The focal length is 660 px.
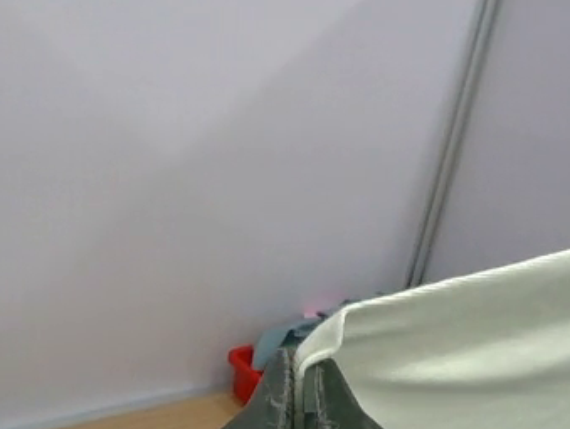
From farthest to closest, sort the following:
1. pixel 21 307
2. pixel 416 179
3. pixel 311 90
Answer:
pixel 416 179 > pixel 311 90 > pixel 21 307

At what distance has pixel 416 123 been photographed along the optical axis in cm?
119.6

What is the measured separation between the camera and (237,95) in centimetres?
97.8

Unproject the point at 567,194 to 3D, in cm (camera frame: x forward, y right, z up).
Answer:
(105.6, 45.9, 3.3)

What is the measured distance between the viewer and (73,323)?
3.111 feet

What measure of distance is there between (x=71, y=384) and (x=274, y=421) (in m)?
0.963

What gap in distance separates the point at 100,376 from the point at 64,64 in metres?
0.459

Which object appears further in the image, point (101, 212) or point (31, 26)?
point (101, 212)

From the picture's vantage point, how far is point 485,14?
1.166 metres

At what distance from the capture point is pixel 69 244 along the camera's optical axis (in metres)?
0.908

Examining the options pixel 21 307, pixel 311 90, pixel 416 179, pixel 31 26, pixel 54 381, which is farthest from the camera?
pixel 416 179

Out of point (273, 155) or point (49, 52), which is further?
point (273, 155)

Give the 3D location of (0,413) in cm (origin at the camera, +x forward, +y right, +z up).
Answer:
(92.9, -40.2, -28.1)

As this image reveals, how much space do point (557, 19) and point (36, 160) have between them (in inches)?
31.75

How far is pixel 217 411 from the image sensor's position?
3.464 feet

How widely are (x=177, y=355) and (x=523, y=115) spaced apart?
0.705 meters

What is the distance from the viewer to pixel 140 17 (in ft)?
2.833

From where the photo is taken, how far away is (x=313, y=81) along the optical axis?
1.041m

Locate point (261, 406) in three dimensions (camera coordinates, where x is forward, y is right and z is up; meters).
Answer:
(0.103, -0.004, -0.031)

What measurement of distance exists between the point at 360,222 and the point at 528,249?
0.982ft

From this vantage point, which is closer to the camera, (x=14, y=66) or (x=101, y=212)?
(x=14, y=66)

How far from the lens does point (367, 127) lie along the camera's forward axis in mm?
1134

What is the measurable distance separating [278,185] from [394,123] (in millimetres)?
251
